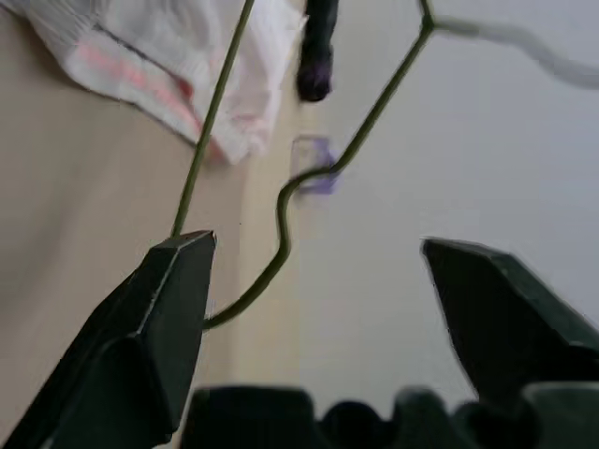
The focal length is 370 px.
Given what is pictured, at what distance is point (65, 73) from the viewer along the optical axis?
0.192 meters

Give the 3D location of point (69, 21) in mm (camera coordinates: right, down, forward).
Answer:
(-106, -94, 170)

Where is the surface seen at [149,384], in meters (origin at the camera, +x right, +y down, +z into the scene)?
(-0.025, 0.027, 0.062)

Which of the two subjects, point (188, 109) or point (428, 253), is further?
point (188, 109)

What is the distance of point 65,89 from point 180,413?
192mm

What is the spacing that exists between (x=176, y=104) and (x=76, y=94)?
0.091 m

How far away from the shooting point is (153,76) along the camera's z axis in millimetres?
255

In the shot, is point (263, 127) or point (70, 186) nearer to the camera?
point (70, 186)

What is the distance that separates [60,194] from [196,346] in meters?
0.157

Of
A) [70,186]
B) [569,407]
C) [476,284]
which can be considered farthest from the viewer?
[70,186]

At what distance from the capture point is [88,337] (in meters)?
0.058

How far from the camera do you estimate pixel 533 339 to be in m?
0.064

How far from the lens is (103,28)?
0.666 ft

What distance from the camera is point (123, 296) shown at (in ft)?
0.208

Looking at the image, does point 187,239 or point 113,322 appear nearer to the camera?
point 113,322

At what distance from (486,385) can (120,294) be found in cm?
7.4

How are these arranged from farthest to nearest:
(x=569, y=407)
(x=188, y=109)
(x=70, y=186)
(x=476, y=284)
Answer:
(x=188, y=109) > (x=70, y=186) > (x=476, y=284) > (x=569, y=407)

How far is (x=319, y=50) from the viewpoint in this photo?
614 millimetres

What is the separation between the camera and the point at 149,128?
267 mm

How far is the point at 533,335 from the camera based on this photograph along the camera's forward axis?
6.4 centimetres

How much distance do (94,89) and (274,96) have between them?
0.639 ft

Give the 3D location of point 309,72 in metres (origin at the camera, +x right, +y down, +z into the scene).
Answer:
(0.018, -0.249, 0.615)
